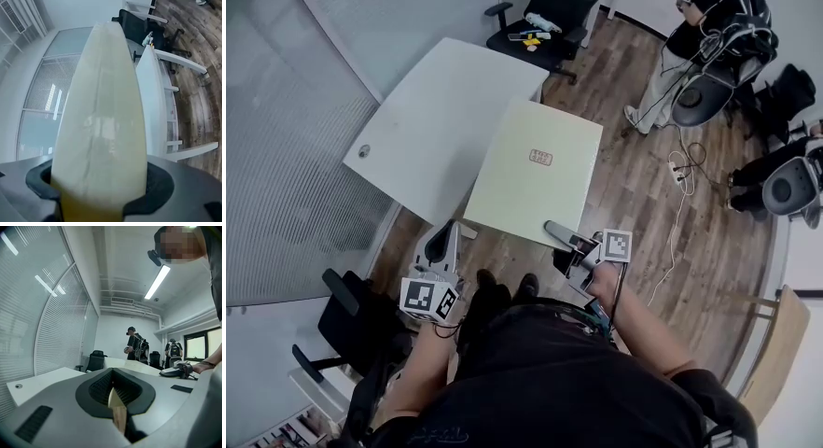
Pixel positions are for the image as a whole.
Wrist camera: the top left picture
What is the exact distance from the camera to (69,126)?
0.177 feet

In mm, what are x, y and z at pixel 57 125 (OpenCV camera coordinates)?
(-668, 191, 935)

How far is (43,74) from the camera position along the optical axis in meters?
1.105

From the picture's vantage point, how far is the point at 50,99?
101.5 centimetres

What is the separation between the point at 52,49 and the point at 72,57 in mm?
623

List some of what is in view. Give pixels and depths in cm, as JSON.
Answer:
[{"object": "board", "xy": [102, 101], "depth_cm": 6.2}]

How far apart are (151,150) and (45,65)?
74.16 inches

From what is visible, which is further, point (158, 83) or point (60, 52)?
point (60, 52)

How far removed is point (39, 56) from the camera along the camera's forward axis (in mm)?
1149

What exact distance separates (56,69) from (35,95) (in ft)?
1.814

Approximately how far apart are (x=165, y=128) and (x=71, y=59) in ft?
5.119

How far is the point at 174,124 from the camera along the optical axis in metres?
1.023

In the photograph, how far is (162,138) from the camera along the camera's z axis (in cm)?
40.2

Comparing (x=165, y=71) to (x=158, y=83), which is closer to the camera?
(x=158, y=83)

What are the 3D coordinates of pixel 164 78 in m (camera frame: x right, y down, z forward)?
(0.838, -0.499, 1.192)

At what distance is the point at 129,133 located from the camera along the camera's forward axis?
0.194ft

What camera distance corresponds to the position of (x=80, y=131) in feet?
0.178

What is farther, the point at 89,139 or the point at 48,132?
the point at 48,132
